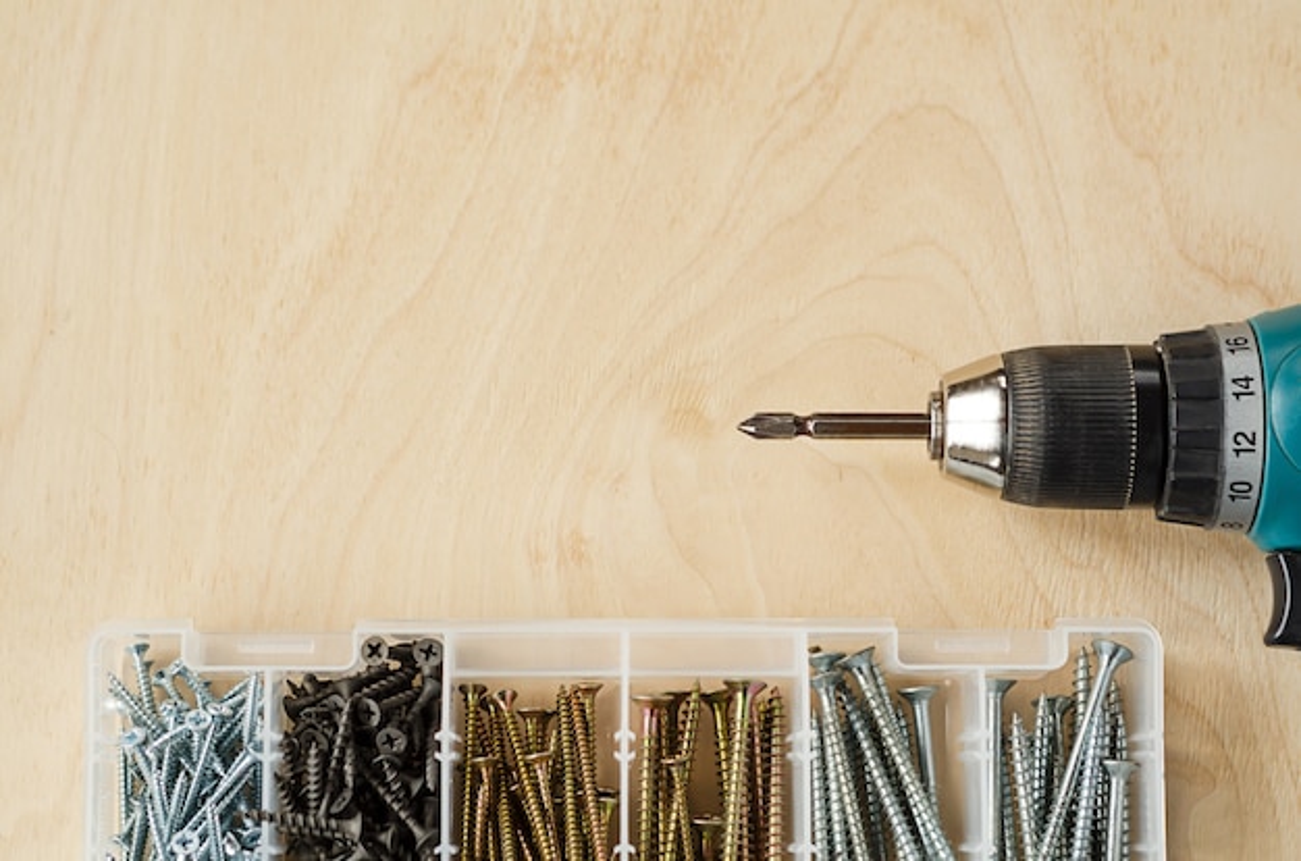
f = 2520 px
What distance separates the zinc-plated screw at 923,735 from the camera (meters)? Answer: ~0.690 m
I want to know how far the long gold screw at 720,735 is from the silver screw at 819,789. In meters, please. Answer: ~0.031 m
